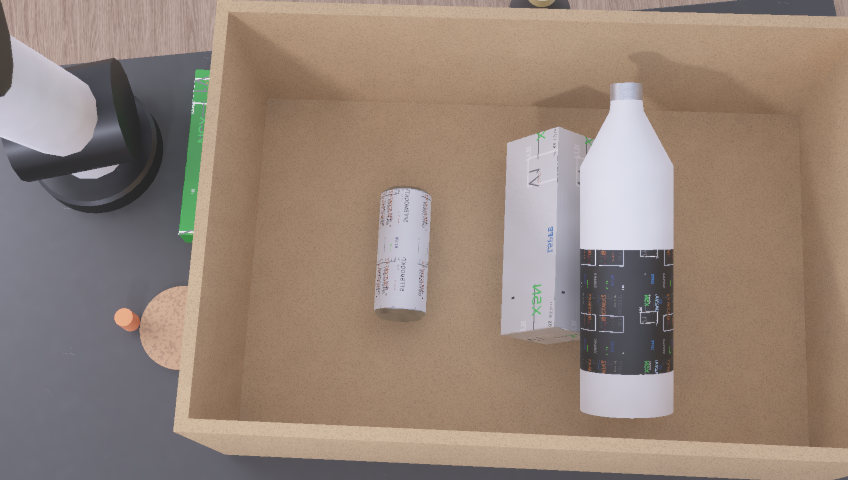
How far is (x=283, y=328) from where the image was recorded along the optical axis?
1266mm

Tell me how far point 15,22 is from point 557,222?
1.385m

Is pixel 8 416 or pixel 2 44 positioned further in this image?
pixel 8 416

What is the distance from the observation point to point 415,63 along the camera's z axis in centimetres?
122.0

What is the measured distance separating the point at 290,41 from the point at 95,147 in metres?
0.219

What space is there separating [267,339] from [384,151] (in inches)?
9.38

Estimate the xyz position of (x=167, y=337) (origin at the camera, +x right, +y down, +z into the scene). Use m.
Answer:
(-0.269, 0.102, 1.268)

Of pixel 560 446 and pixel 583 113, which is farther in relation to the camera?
pixel 583 113

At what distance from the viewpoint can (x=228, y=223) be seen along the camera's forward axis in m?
1.159

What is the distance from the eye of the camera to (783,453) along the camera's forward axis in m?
1.000

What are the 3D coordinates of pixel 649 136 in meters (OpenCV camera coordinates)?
(0.210, -0.096, 1.129)

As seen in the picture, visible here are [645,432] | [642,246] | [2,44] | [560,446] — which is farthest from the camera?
[645,432]

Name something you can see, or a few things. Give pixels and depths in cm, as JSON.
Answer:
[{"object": "cap", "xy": [127, 319], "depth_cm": 125.0}, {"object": "box", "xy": [543, 237], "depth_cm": 119.2}]

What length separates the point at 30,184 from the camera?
132.3 cm

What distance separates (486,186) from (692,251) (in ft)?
0.745

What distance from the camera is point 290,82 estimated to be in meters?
1.286

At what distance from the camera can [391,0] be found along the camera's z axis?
217.4cm

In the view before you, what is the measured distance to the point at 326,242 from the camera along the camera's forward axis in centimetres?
128.9
